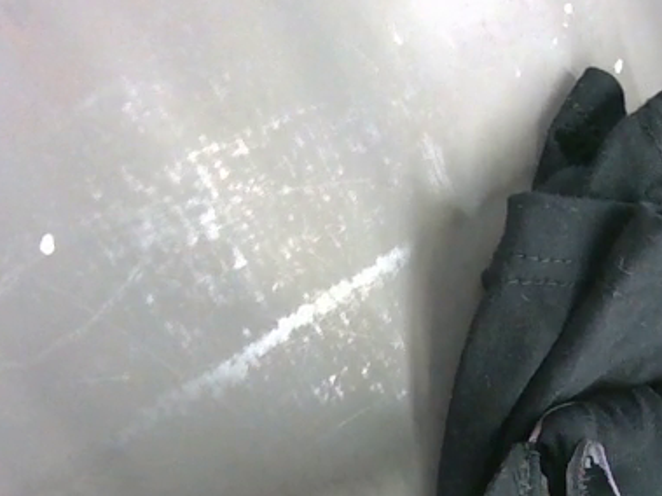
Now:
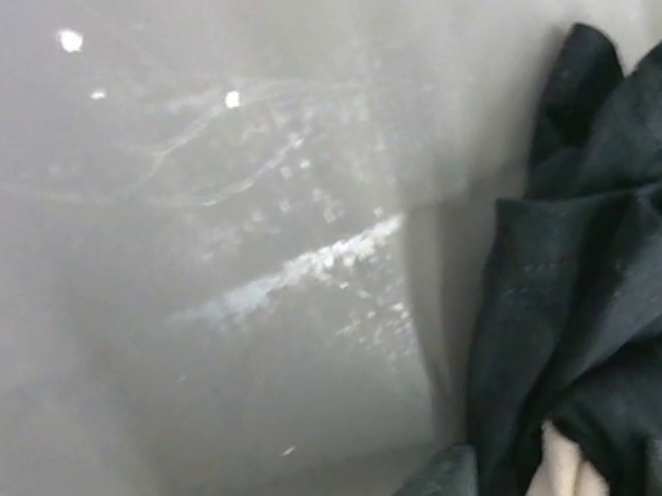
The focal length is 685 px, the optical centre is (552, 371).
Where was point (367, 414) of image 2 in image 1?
out of view
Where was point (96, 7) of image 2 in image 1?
out of view
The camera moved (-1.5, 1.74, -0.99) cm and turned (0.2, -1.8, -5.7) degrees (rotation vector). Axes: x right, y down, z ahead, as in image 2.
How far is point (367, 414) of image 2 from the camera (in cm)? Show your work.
Same point in image 1: out of view, so can't triangulate
Depth by eye ≈ 13.5 cm
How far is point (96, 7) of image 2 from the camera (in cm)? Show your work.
Same point in image 1: out of view, so can't triangulate
Depth by eye ≈ 9.4 cm
